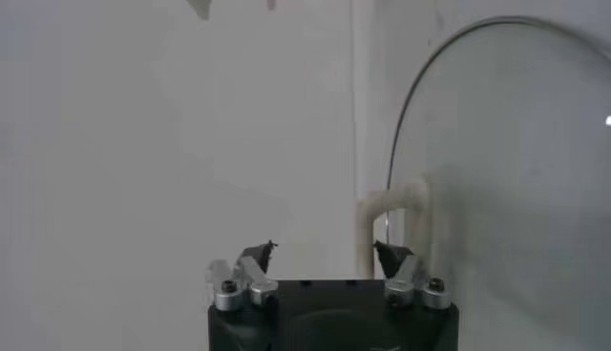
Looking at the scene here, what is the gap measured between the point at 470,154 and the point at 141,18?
0.53 metres

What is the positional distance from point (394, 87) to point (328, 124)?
217 millimetres

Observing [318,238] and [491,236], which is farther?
[318,238]

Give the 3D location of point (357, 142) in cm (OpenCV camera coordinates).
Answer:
(7.9, -5.3, 49.3)

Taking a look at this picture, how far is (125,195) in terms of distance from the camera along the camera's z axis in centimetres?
51.6

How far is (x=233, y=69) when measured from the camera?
0.52 m

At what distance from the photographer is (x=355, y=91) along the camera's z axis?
19.05 inches

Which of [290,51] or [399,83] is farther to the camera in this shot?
[290,51]

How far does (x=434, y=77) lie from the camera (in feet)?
0.80

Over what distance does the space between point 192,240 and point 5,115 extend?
1.140ft

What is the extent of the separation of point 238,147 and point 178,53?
178mm

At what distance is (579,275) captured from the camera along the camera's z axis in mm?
131

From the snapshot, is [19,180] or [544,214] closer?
[544,214]

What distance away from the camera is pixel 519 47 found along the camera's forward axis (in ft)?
0.52

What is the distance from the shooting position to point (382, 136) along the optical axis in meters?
0.38

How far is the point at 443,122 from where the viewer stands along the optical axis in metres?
0.23

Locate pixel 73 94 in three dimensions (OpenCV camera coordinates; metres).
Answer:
(-0.371, -0.130, 0.495)
